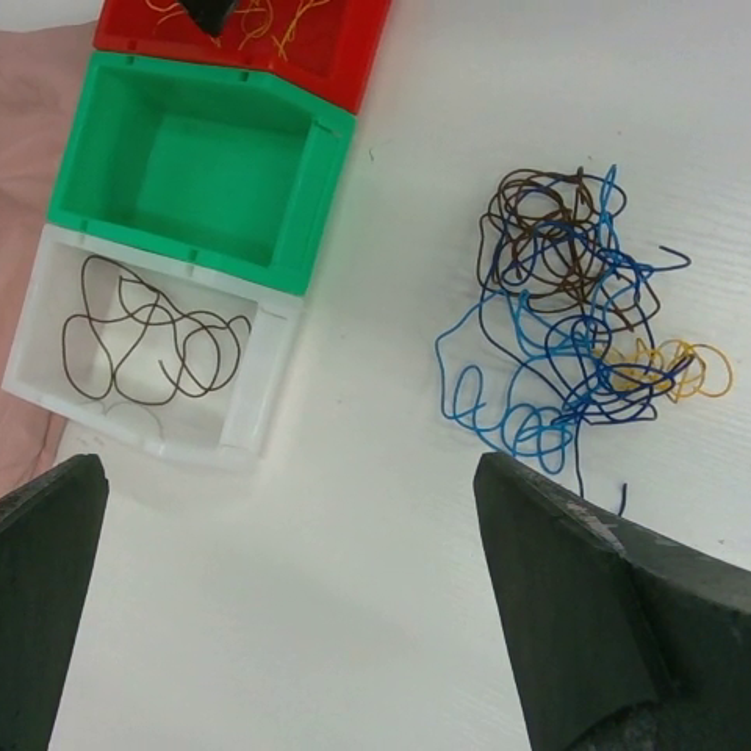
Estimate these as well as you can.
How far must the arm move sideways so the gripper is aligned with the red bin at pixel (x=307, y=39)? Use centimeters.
1 right
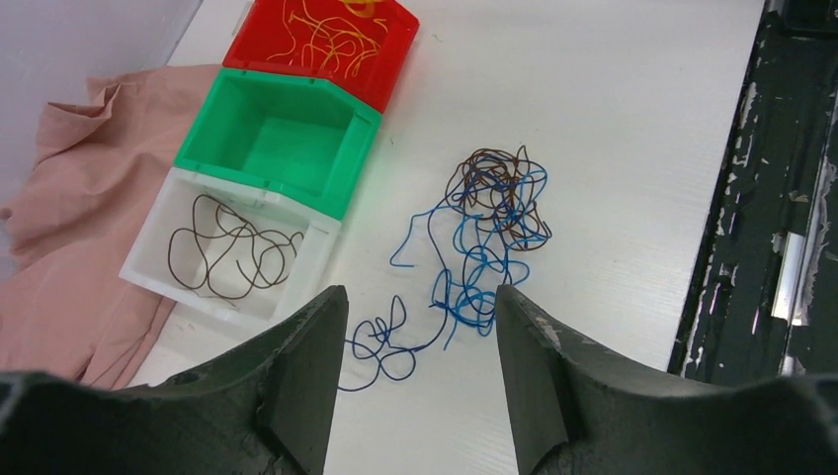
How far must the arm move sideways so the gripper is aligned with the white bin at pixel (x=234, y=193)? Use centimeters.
18 left
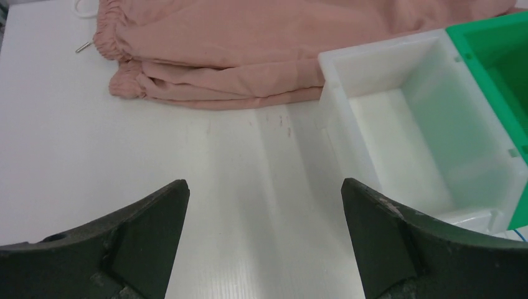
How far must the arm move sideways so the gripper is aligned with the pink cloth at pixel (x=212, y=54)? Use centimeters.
6 left
